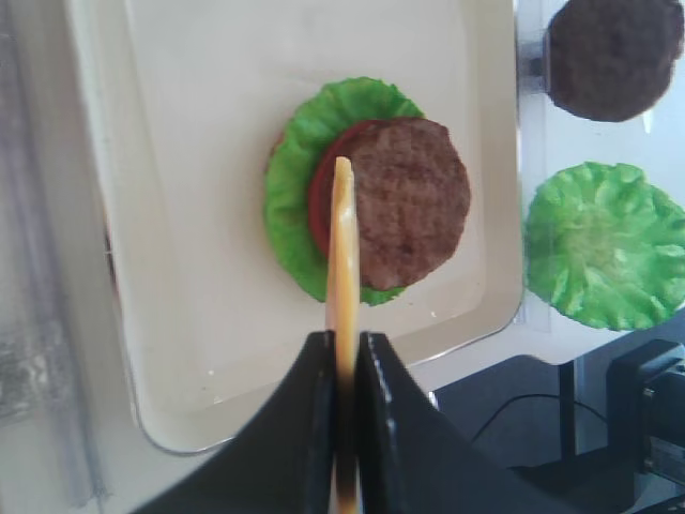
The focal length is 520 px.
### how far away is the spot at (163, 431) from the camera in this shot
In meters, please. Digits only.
0.245

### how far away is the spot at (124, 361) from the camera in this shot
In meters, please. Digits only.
0.230

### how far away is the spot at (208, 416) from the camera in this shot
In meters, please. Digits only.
0.264

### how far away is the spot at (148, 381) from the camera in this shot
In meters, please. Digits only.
0.247

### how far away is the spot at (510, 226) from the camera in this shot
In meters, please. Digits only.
0.353

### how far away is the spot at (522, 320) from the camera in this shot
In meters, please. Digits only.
0.381

